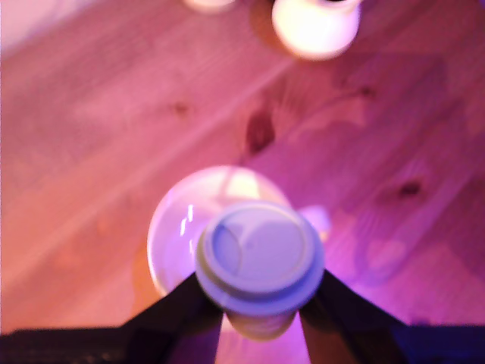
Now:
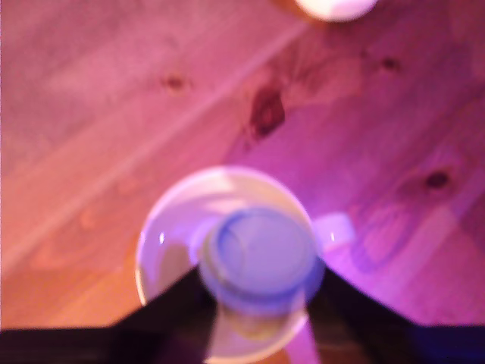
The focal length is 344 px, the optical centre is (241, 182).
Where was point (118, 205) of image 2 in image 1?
[130, 210]
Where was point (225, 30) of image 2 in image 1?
[224, 65]
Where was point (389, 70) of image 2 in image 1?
[366, 97]
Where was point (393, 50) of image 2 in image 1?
[369, 80]
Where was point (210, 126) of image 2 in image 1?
[210, 144]
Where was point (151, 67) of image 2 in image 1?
[160, 95]
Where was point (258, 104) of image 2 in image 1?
[252, 125]
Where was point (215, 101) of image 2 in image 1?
[215, 123]
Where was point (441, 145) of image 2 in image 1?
[413, 160]
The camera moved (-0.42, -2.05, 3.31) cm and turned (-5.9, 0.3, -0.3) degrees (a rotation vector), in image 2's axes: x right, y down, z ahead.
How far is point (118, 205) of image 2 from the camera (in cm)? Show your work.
In image 1: (130, 210)
Lens distortion: small
Without the rotation = (130, 210) rotated by (5.9, -0.3, 0.3) degrees = (128, 174)
Parallax in y = 174 - 205 = -31 px
Pixels from centre = 174 - 182 = -8 px
Depth = (focal length · move down - pixels from centre · move ahead) / parallax = (344 · (-2.05) - (-8) · 3.31) / (-31) = (-705.2 - (-26.48)) / (-31) = -678.72 / (-31) = 21.9 cm
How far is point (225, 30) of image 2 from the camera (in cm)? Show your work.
In image 1: (224, 65)
Lens distortion: small
Without the rotation = (224, 65) rotated by (5.9, -0.3, 0.3) degrees = (222, 24)
Parallax in y = 24 - 30 = -6 px, too small to triangulate
Estimated depth ≈ 27.2 cm
